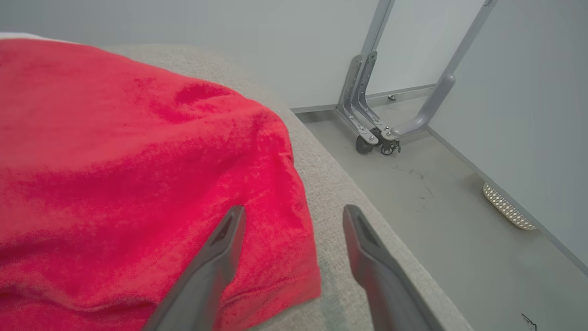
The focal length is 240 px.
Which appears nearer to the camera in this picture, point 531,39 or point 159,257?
point 159,257

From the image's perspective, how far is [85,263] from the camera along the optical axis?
0.213 ft

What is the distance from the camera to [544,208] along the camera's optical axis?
0.565 metres

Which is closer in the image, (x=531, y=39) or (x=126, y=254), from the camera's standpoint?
(x=126, y=254)

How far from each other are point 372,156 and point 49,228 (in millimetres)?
850

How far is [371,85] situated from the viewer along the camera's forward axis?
89.3 centimetres

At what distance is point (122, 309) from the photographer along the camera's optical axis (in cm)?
7.1

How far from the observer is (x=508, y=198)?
0.627m

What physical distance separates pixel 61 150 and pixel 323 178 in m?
0.163

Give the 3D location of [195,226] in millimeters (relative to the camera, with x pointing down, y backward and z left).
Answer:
(24, -91, 38)

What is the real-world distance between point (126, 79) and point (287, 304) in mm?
134

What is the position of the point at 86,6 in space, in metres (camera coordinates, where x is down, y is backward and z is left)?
(-0.282, -0.430, 0.367)

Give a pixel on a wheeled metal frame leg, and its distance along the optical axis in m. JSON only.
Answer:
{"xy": [372, 120], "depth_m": 0.840}

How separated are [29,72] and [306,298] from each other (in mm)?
164

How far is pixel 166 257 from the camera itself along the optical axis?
0.254ft

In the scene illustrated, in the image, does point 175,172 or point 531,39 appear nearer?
point 175,172

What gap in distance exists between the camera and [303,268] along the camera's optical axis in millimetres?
101

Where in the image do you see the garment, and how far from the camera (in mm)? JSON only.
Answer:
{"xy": [95, 140], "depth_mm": 89}

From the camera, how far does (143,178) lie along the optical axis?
8.6cm
